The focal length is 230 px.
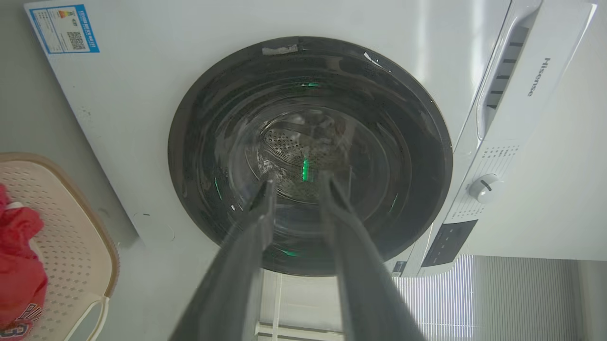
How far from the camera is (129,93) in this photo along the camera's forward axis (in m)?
0.411

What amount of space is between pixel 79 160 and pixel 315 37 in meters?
0.535

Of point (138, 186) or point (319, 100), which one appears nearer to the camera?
point (319, 100)

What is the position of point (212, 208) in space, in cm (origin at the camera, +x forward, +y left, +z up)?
(45.6, 17.8, -9.0)

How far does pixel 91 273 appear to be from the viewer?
1.298 ft

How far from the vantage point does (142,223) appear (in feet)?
1.878

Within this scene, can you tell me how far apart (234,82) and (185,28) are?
11.2 centimetres

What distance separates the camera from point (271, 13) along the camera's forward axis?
12.44 inches

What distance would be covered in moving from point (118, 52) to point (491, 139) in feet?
2.135

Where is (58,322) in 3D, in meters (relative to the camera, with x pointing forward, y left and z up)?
(0.353, 0.406, -0.266)

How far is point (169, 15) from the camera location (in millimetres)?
340

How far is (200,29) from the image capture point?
0.341 m

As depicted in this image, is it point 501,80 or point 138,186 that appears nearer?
point 501,80

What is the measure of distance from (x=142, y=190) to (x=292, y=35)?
1.525ft

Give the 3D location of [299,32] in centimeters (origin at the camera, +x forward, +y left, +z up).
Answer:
(31.9, 0.4, 18.0)

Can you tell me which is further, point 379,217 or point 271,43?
point 379,217

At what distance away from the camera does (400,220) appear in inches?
17.27

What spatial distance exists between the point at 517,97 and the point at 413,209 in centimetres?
24.2

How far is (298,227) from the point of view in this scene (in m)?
0.526

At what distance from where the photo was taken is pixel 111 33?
0.359 m

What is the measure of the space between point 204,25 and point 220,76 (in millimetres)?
75
